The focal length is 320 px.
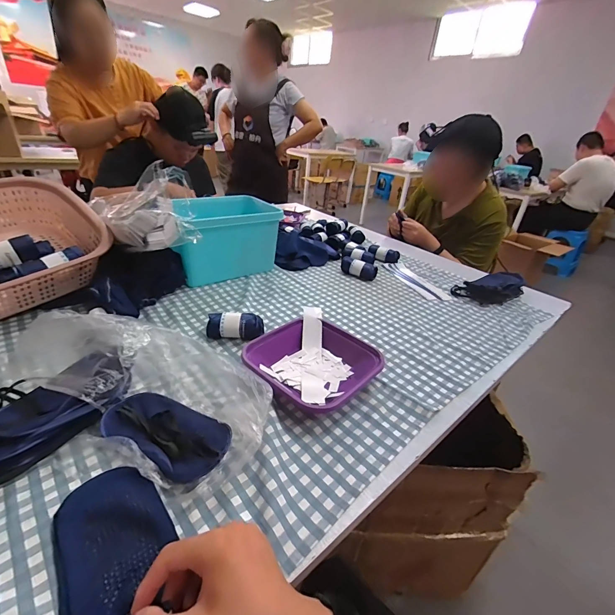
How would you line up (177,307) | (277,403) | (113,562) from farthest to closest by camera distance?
(177,307), (277,403), (113,562)

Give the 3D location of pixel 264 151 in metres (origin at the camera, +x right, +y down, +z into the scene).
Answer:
(-0.262, -0.947, 1.957)

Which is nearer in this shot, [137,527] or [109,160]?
[137,527]

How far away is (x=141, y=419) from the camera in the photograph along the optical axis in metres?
0.404

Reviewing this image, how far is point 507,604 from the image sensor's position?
101.6 cm

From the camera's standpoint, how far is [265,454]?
0.379 meters

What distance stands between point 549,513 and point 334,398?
5.563 feet

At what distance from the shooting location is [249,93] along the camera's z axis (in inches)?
70.33

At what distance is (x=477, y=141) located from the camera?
112.0 centimetres

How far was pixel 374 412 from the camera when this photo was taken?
0.465 m

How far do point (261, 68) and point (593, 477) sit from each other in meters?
2.553

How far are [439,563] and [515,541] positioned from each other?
44.2 centimetres

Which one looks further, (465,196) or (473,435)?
(465,196)

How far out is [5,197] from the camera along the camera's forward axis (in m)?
0.645

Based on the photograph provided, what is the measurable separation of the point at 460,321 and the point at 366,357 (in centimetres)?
32.5

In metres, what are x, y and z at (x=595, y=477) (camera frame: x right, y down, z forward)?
(1.278, 0.751, 1.430)

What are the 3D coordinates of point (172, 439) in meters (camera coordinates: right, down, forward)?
(-0.161, 0.157, 0.385)

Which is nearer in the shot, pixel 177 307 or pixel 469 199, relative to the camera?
pixel 177 307

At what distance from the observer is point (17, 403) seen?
1.300ft

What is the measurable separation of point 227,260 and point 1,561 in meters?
0.617

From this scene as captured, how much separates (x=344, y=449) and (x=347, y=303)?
1.310 feet

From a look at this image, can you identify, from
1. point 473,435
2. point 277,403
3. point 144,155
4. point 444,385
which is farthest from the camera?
point 144,155

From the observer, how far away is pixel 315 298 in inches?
30.12
